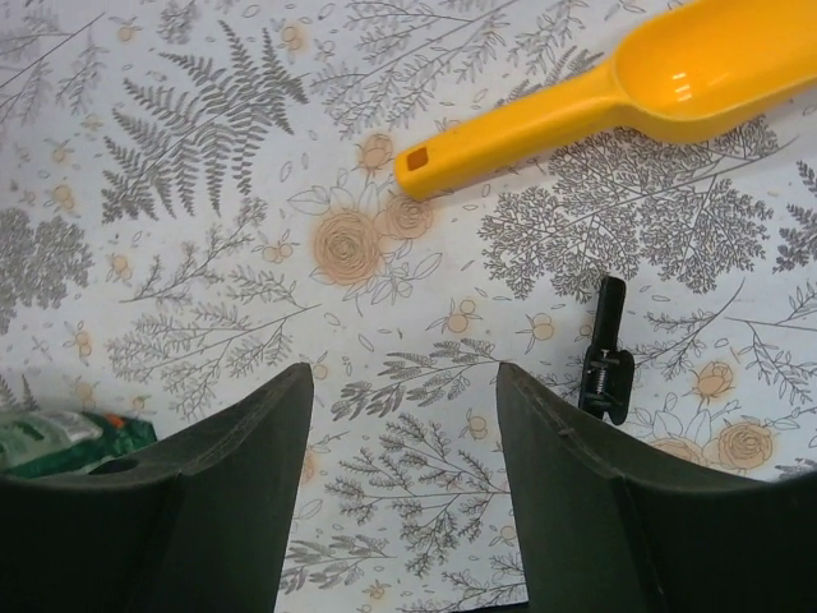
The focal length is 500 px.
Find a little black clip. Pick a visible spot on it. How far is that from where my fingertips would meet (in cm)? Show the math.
Where the fingertips would meet: at (404, 376), depth ~ 14.9 cm
Little black clip: at (607, 364), depth ~ 24.0 cm
Ahead = object depth - fingertip depth = 24.0 - 14.9 = 9.1 cm
Right of the fingertips ~ 9.6 cm
Down from the fingertips ~ 0.6 cm
Distance = sqrt(ahead**2 + right**2 + down**2) = sqrt(9.1**2 + 9.6**2 + 0.6**2) = 13.2 cm
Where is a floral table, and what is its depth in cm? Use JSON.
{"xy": [193, 153], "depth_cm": 30.3}
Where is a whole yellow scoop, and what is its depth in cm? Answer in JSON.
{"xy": [600, 83], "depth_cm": 22.1}
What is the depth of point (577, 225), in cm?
26.8
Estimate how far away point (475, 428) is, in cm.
29.3
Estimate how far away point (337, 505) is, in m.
0.316
